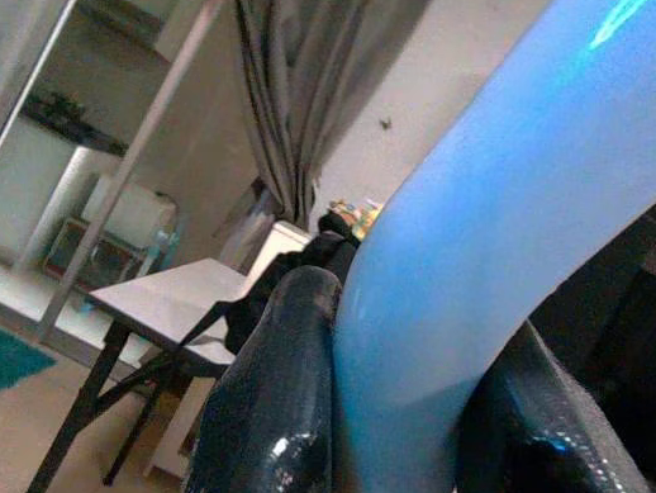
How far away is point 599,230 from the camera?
60mm

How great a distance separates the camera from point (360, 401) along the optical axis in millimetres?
61

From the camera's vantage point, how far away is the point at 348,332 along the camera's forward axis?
6.3 cm

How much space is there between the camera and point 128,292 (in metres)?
0.879

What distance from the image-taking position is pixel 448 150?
62mm

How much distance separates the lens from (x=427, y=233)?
0.200 ft

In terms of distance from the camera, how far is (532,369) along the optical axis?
67 mm

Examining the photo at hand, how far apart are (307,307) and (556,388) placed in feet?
0.118

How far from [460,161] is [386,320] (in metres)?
0.021

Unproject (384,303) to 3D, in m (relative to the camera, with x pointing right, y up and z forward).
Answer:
(0.007, -0.007, 0.063)

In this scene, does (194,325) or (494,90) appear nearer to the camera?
(494,90)

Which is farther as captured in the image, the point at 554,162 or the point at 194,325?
the point at 194,325

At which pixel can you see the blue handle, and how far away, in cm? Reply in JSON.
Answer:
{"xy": [507, 219], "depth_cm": 5.8}

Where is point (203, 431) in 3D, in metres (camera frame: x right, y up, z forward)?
(-0.015, -0.022, 0.063)

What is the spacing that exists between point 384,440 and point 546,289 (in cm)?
2.7

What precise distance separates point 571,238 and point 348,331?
29mm

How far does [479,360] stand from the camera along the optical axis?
0.061m

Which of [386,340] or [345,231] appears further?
[345,231]
